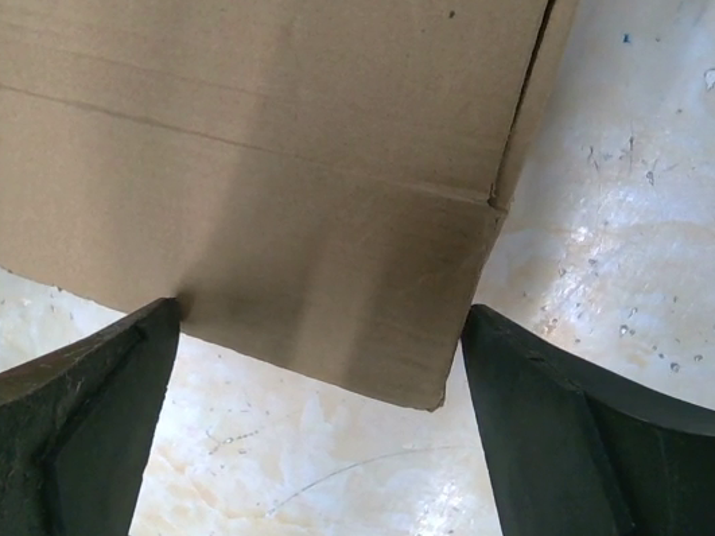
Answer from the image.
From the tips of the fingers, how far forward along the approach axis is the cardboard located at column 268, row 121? About 30 mm.
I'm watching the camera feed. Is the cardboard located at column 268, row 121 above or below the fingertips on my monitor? Above.
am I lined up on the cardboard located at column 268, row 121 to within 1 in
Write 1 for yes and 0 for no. 0
